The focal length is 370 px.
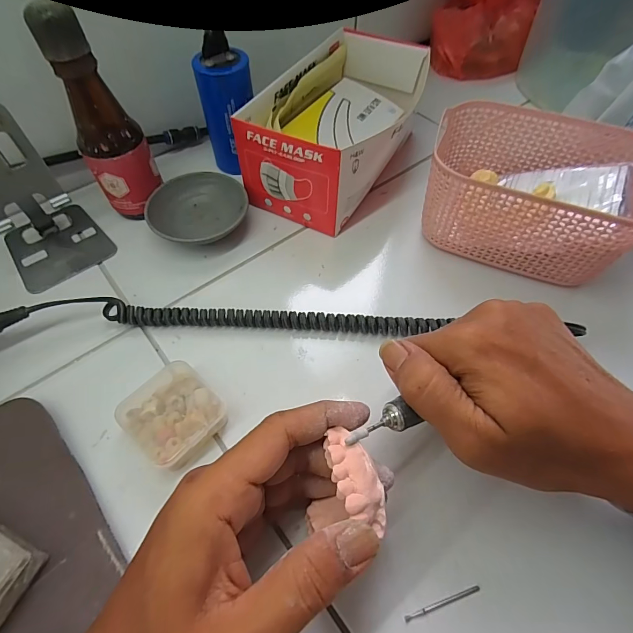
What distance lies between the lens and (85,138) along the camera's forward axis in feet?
0.978

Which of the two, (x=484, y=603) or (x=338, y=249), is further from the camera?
(x=338, y=249)

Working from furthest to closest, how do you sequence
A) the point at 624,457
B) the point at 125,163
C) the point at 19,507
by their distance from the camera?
the point at 125,163 > the point at 19,507 > the point at 624,457

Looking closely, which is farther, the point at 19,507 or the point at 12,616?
the point at 19,507

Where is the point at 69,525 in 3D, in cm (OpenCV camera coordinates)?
(-14.6, 12.4, 22.1)

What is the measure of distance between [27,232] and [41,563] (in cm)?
28.4

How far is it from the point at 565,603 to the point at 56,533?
0.959 feet

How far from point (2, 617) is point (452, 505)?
10.06 inches

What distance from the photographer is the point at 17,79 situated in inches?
12.41

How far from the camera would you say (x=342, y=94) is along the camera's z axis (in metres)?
0.396

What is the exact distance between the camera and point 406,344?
8.15 inches

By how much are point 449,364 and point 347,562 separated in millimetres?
102

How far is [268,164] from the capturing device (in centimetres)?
32.1

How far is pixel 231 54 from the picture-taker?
0.333 metres

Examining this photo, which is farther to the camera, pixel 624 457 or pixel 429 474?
pixel 429 474

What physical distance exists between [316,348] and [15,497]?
0.699ft

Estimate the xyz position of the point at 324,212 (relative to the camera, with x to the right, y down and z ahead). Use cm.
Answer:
(0.7, -9.3, 33.2)

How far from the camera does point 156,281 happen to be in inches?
12.70

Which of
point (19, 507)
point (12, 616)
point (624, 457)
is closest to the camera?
point (624, 457)

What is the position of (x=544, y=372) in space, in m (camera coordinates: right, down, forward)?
(0.110, 0.027, 0.181)

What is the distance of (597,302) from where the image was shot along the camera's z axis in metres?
0.320

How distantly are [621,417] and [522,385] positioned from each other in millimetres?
50

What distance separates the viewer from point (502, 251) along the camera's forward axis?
30.8 centimetres
